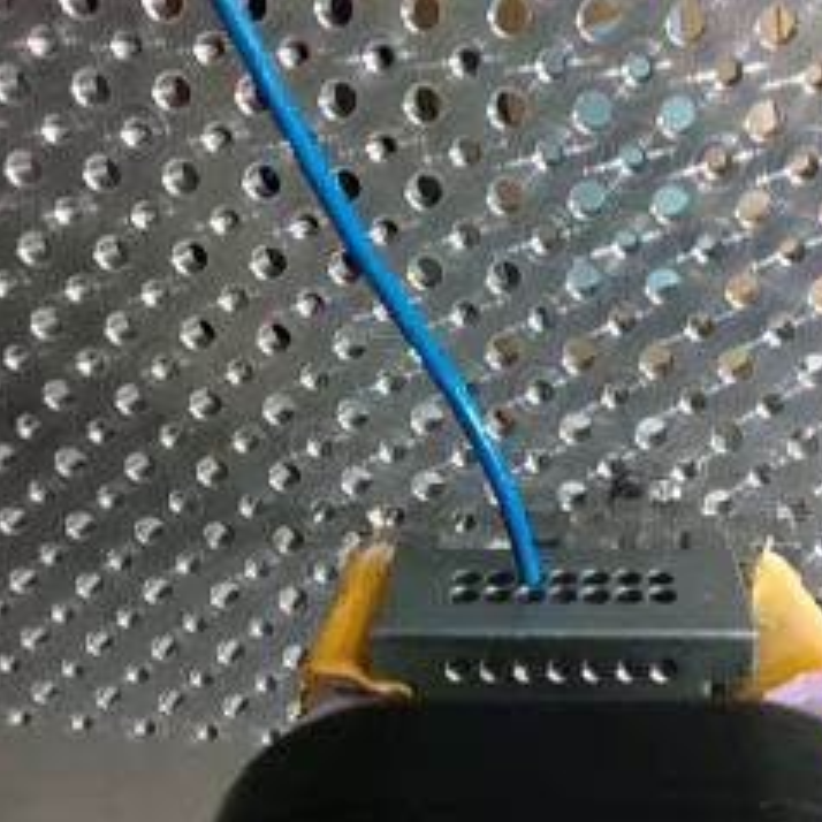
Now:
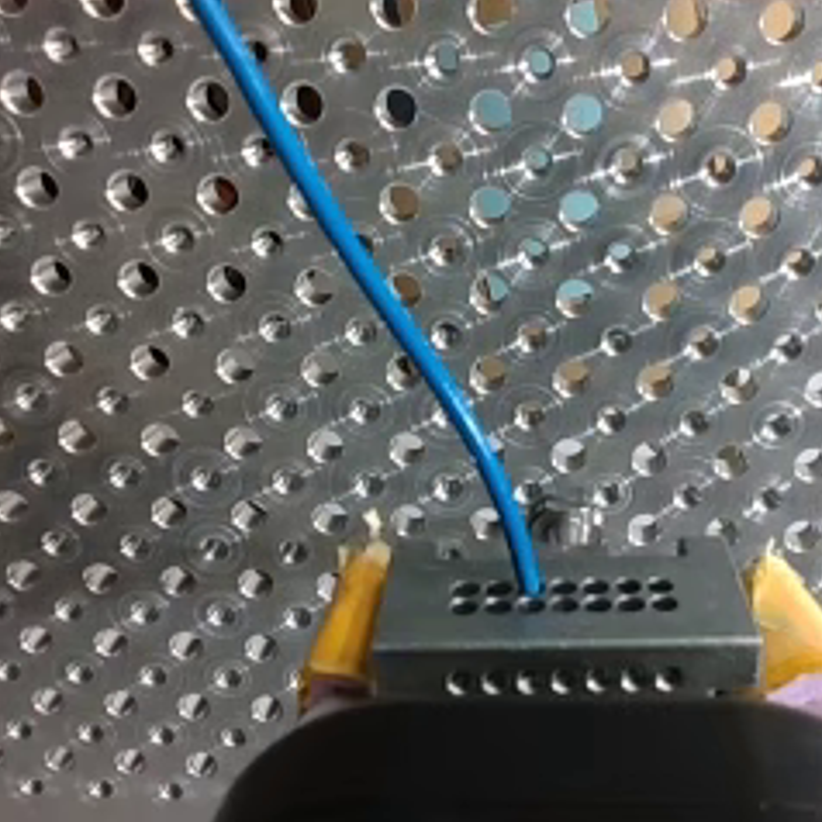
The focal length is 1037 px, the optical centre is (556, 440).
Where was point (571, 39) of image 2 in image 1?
[669, 45]
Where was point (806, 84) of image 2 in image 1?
out of view
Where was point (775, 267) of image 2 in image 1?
out of view
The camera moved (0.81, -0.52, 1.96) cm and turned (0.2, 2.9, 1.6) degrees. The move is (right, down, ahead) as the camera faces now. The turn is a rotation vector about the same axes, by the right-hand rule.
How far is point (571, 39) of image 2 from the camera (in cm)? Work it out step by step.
Same point in image 1: (669, 45)
Lens distortion: small
Without the rotation = (669, 45) rotated by (-0.2, -2.9, -1.6) degrees = (605, 48)
Disparity in x = 605 - 571 = 34 px
Pixels from centre = 605 - 556 = 49 px
Depth = (focal length * move right - pixels from centre * move ahead) / disparity = (1037 * 0.81 - 49 * 1.96) / 34 = (839.97 - 96.04) / 34 = 743.93 / 34 = 21.9 cm
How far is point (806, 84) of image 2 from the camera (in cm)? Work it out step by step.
Same point in image 1: out of view, so can't triangulate
Estimated depth ≈ 22.2 cm
